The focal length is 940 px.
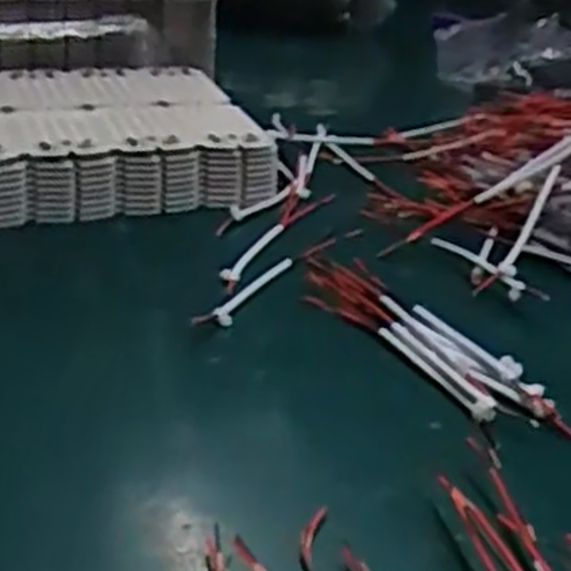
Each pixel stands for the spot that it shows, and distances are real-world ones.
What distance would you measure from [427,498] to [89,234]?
0.857ft

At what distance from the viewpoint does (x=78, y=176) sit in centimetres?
53.4

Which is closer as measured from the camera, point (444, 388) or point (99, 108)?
point (444, 388)

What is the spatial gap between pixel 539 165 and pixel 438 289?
3.51 inches

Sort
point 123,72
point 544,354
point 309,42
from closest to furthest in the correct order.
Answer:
point 544,354, point 123,72, point 309,42

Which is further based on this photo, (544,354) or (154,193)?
(154,193)

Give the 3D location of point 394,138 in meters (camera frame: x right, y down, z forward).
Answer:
(0.078, -0.105, 0.665)

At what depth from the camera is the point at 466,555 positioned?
32.9 cm

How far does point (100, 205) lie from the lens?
543 mm

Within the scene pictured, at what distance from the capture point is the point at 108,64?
676 millimetres

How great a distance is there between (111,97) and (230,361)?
26.6cm

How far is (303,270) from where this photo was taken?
50.1cm

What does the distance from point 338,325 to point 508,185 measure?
0.458 ft

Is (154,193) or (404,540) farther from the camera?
(154,193)

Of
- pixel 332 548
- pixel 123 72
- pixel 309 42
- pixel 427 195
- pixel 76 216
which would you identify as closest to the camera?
pixel 332 548

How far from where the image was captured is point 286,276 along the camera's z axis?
49.3 cm

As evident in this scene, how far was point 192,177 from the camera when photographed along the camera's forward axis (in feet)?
1.84

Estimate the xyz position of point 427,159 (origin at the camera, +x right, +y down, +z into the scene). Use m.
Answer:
(0.096, -0.085, 0.631)

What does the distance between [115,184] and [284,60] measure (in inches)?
16.99

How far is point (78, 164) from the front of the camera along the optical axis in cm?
53.0

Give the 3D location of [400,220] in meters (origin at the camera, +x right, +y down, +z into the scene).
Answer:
(0.068, -0.039, 0.559)

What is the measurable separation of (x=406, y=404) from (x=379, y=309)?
0.07m

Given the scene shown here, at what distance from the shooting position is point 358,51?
36.82 inches
